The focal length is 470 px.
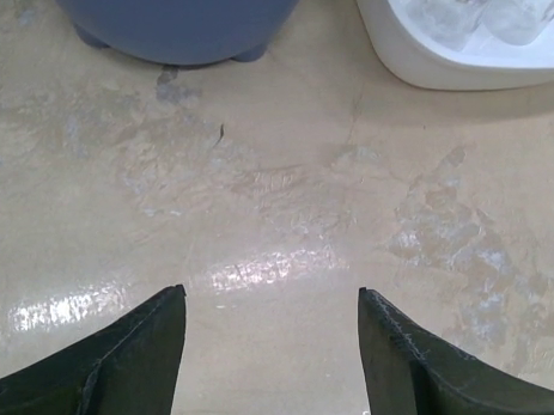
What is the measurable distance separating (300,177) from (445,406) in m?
0.30

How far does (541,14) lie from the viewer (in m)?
0.40

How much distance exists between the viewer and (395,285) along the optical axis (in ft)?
1.14

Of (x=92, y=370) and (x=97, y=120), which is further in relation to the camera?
(x=97, y=120)

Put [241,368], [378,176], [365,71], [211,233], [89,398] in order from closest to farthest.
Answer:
[89,398] → [241,368] → [211,233] → [378,176] → [365,71]

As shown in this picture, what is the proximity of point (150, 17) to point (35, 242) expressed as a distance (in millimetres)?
165

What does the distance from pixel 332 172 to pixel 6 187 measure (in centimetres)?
23.1

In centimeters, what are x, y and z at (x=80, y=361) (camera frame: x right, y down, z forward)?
(-3.7, 2.9, 8.8)

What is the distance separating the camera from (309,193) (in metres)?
0.36

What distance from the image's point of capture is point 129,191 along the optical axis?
33.5 centimetres

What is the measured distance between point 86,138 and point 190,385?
7.43 inches

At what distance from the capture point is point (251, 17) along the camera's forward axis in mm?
305

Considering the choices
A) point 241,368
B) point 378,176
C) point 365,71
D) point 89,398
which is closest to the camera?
point 89,398

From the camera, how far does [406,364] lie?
0.09m

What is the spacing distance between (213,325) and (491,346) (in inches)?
8.28

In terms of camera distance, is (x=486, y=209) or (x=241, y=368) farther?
(x=486, y=209)

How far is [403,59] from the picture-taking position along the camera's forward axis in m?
0.35

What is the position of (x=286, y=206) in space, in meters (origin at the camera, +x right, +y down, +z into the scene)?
(0.007, -0.001, 0.351)

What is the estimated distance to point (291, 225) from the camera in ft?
1.14

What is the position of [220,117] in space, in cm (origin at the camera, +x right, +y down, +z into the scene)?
(-4.3, -6.9, 36.2)

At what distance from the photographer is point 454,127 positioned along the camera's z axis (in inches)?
15.54

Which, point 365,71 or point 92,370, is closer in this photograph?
point 92,370

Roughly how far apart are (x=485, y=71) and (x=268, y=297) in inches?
8.78
